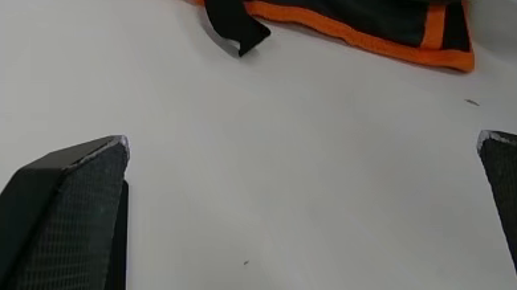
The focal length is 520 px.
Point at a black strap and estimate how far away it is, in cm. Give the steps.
Pixel: (231, 21)
Edges: (215, 29), (244, 8)
Span in pixels = sqrt((244 - 215)^2 + (29 - 8)^2) = 36 px
Real span: about 1.8 cm
Depth = focal length * real span / span in pixels = 520 * 1.8 / 36 = 26.0 cm
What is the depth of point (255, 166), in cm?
20.0
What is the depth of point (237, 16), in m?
0.258
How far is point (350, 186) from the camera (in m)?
0.201
